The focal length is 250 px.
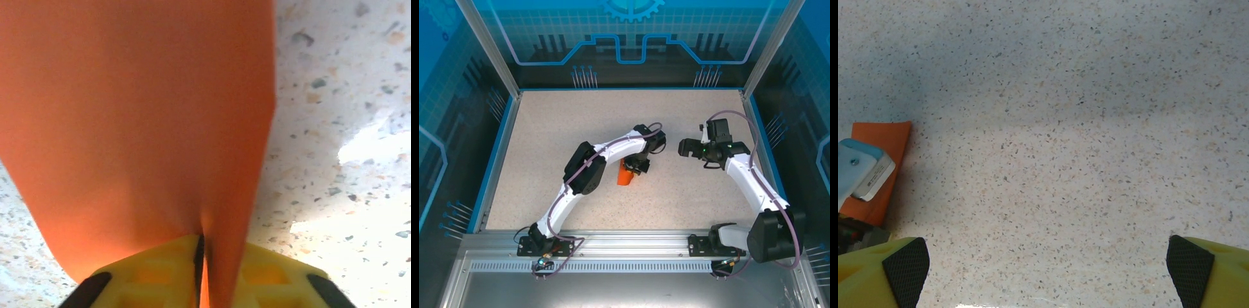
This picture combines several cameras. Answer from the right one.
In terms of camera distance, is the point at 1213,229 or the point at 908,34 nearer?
the point at 1213,229

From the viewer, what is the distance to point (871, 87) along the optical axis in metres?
0.30

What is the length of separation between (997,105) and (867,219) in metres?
0.19

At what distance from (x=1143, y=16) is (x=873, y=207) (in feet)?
1.10

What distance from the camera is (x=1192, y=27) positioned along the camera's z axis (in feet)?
0.70

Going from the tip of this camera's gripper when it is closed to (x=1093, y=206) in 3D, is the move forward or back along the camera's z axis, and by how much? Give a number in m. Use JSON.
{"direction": "forward", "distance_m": 0.129}

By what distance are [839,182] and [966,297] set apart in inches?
6.03

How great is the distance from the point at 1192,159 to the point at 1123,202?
0.217ft

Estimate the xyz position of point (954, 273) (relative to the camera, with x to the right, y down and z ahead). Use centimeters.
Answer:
(-9.1, 11.7, 25.0)

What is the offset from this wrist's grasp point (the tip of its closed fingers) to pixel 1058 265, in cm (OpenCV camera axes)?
(1.2, 6.4, 13.2)

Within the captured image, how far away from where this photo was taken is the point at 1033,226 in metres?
0.23

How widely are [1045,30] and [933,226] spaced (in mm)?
232

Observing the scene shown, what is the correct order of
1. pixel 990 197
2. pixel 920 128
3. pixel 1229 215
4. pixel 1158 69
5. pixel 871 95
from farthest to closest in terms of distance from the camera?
pixel 871 95
pixel 920 128
pixel 990 197
pixel 1158 69
pixel 1229 215

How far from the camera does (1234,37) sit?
0.21 metres

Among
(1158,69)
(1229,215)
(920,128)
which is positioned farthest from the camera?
(920,128)

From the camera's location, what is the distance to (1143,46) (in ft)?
0.73

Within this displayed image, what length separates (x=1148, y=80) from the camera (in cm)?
22.0

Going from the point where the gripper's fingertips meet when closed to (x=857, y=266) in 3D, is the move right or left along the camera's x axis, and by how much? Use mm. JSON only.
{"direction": "left", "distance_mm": 53}

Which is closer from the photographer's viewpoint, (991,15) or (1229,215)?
(1229,215)

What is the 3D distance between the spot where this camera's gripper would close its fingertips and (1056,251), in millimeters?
143

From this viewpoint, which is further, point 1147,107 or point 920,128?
point 920,128

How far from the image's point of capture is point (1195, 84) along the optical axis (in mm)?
210

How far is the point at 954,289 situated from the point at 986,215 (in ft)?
0.27

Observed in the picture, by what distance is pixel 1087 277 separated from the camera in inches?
8.55

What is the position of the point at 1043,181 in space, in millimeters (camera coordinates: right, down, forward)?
(-1, 24, 236)

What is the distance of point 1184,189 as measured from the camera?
204 mm

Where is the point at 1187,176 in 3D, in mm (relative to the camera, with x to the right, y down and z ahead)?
(117, 16, 205)
